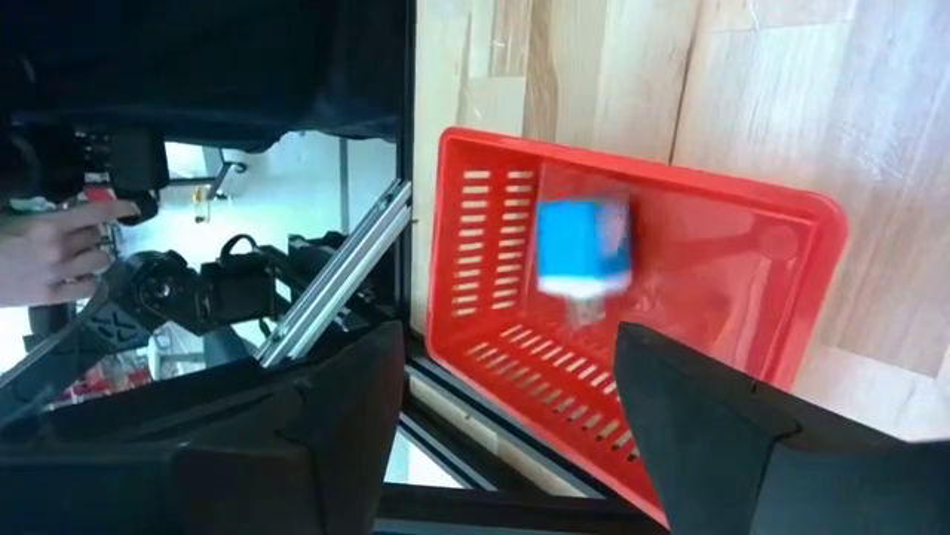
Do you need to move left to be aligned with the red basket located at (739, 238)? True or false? False
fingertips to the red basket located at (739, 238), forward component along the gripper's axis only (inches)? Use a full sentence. To be level with the red basket located at (739, 238), the gripper must still advance 3.0in.
